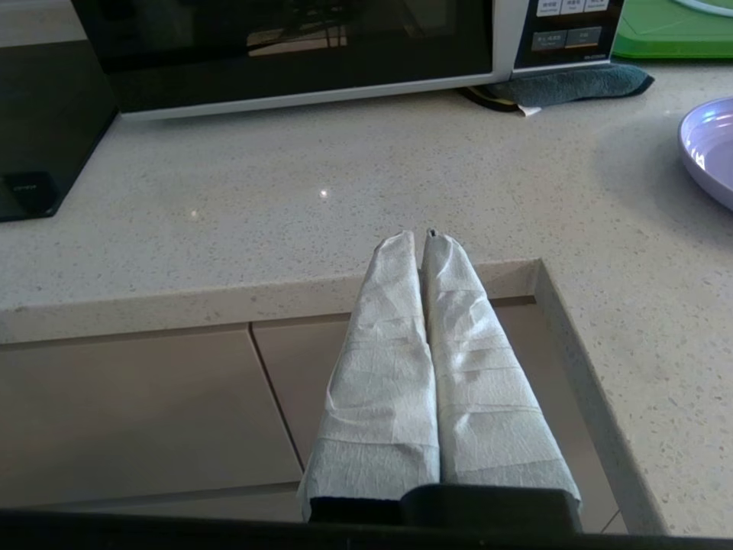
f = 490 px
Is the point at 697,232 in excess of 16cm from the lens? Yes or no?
Yes.

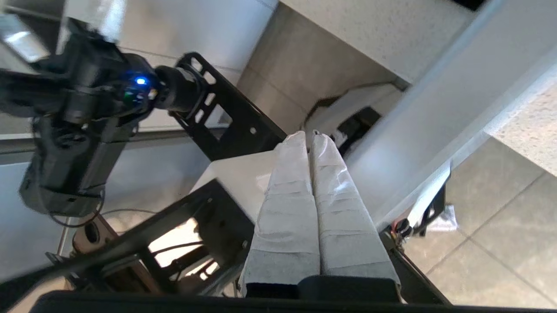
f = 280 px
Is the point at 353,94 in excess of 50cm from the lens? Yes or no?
Yes.

